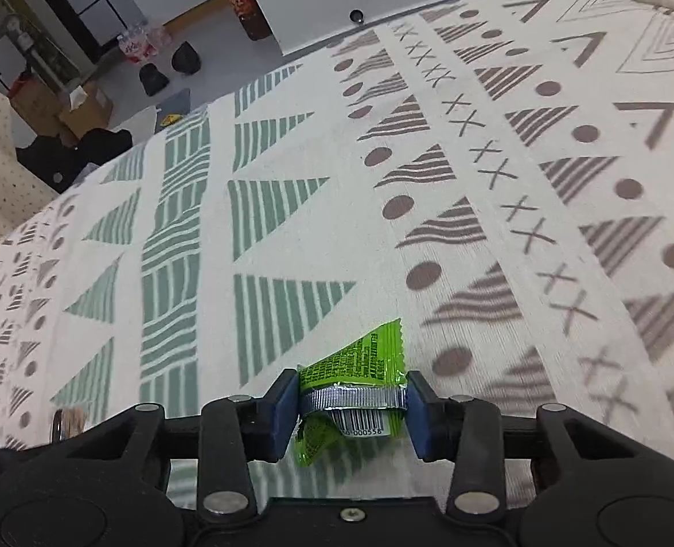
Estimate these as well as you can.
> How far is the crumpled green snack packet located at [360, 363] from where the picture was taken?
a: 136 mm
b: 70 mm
a
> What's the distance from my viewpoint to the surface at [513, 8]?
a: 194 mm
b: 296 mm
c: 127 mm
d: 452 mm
b
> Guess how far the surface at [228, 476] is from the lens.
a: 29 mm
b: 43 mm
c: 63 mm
c
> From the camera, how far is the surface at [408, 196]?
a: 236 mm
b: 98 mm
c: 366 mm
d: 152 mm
a
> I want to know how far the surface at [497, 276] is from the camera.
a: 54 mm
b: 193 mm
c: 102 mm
b
